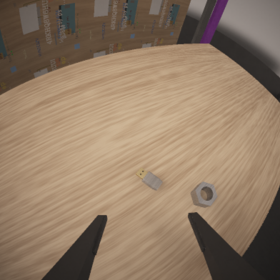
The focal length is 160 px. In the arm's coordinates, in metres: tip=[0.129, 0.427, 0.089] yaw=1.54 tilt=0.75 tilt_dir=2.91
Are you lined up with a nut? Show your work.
Nut: at (209, 192)
Going straight down, the gripper lands at: (135, 221)
Error right in the image ≈ 0.105 m
Error up in the image ≈ 0.034 m
Image right, in the arm's axes = (cos(yaw), sin(yaw)) = (cos(1.54), sin(1.54)) = (0.031, 1.000)
Image up, in the arm's axes = (-sin(yaw), cos(yaw)) = (-1.000, 0.031)
Move = error right × image right + error up × image up = 0.105 × (0.031, 1.000) + 0.034 × (-1.000, 0.031) = (-0.031, 0.106) m
Target = tip + move = (0.129, 0.427) + (-0.031, 0.106) = (0.098, 0.533) m
Distance to move = √((-0.031)² + 0.106²) = 0.110 m
Lined up (within 0.02 m)? 0.110 ≥ 0.02, so no
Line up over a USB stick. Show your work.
USB stick: at (149, 178)
Going straight down, the gripper lands at: (135, 221)
Error right in the image ≈ 0.017 m
Error up in the image ≈ 0.056 m
Image right, in the arm's axes = (cos(yaw), sin(yaw)) = (cos(1.54), sin(1.54)) = (0.031, 1.000)
Image up, in the arm's axes = (-sin(yaw), cos(yaw)) = (-1.000, 0.031)
Move = error right × image right + error up × image up = 0.017 × (0.031, 1.000) + 0.056 × (-1.000, 0.031) = (-0.055, 0.019) m
Target = tip + move = (0.129, 0.427) + (-0.055, 0.019) = (0.074, 0.446) m
Distance to move = √((-0.055)² + 0.019²) = 0.058 m
Lined up to begin with (within 0.02 m)? 0.058 ≥ 0.02, so no
